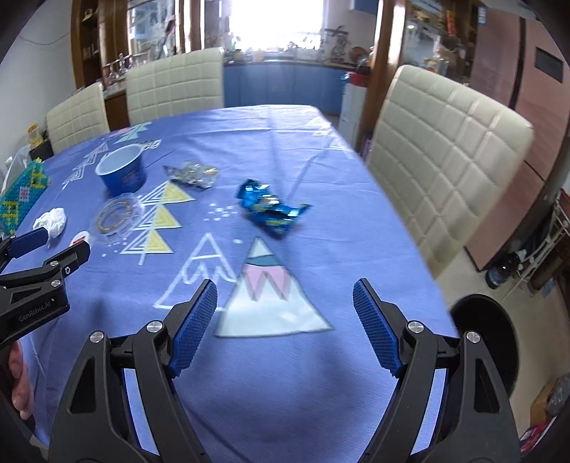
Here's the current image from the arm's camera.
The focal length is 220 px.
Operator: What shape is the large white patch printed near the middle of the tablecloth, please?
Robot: It is roughly a triangle.
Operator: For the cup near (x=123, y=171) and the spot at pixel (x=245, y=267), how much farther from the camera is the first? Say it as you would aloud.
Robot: Thirty-nine millimetres.
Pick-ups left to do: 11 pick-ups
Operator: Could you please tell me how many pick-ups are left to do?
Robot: 11 pick-ups
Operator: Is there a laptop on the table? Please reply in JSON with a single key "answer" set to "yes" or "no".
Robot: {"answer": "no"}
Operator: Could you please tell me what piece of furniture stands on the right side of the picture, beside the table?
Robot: It is a cream-coloured chair with a padded, grid-patterned back.
